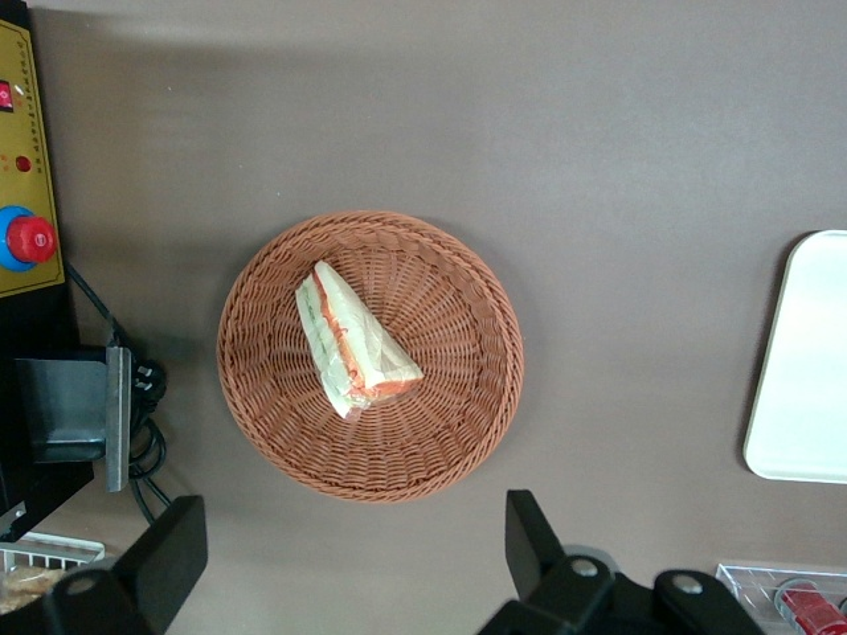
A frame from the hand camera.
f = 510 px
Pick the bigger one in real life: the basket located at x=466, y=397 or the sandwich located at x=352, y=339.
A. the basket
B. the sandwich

A. the basket

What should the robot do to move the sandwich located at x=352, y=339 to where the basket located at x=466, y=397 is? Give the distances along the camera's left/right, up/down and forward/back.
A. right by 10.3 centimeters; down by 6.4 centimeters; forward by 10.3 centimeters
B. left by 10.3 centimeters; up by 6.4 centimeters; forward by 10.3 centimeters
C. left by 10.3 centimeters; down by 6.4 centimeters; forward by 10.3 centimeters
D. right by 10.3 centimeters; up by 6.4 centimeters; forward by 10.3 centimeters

A. right by 10.3 centimeters; down by 6.4 centimeters; forward by 10.3 centimeters

